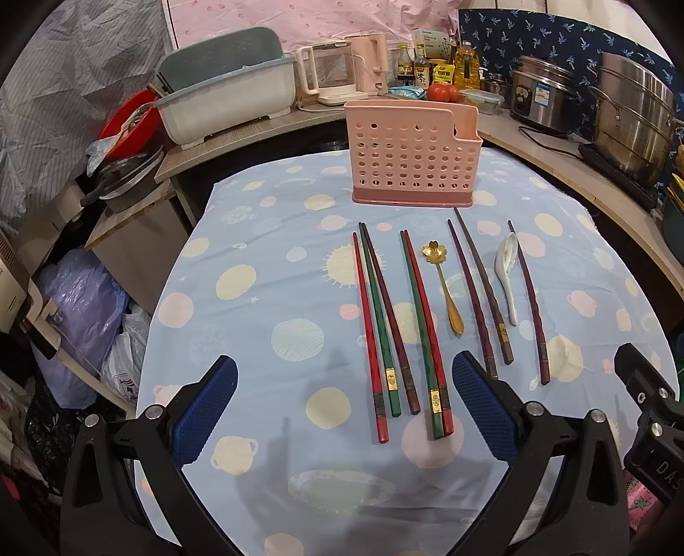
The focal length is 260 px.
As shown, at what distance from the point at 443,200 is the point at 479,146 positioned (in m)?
0.099

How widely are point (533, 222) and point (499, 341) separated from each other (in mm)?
233

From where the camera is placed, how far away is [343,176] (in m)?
0.447

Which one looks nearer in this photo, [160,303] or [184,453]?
[184,453]

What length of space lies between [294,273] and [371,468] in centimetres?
21.1

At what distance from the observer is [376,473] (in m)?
0.149

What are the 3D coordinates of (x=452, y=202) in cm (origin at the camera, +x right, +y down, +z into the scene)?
(16.2, -11.2, 35.4)

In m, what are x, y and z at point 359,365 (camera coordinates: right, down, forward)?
(0.014, 0.073, 0.211)

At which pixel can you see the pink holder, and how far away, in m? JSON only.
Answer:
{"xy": [413, 153], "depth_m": 0.309}

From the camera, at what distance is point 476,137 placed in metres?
0.299

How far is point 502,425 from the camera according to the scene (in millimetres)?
64

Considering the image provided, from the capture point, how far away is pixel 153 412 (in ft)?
0.201

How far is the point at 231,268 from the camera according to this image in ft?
1.008

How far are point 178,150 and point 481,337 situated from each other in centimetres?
84.6

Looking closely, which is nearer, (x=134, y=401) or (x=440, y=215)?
(x=440, y=215)

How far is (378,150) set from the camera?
31.7 cm

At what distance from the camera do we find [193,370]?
216 millimetres

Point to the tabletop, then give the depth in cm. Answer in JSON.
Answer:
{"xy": [256, 239], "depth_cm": 34.2}

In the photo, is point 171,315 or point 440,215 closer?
point 171,315
